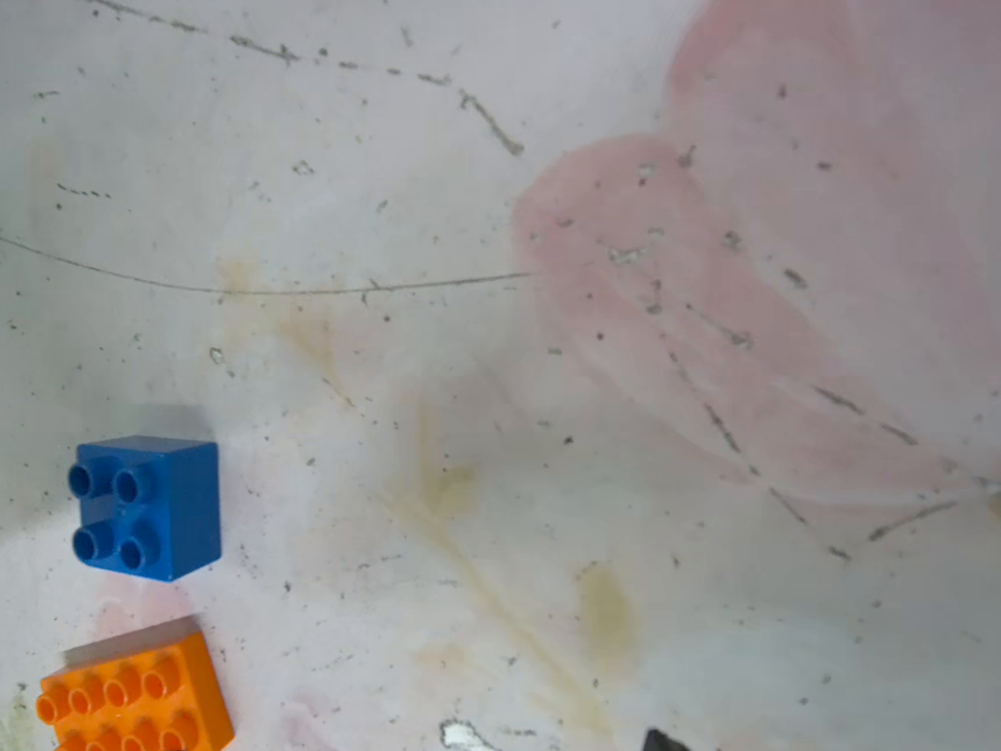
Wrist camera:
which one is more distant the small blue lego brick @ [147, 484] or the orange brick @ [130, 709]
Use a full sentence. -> Ranking the small blue lego brick @ [147, 484] and the orange brick @ [130, 709] by depth, the farther comes out as the orange brick.
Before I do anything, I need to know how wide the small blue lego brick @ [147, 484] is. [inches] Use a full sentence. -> To fit around the small blue lego brick @ [147, 484], the fingers should spread 1.4 inches.
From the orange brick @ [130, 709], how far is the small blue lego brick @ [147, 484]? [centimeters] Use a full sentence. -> The direct distance between the orange brick @ [130, 709] and the small blue lego brick @ [147, 484] works out to 7.3 centimeters.
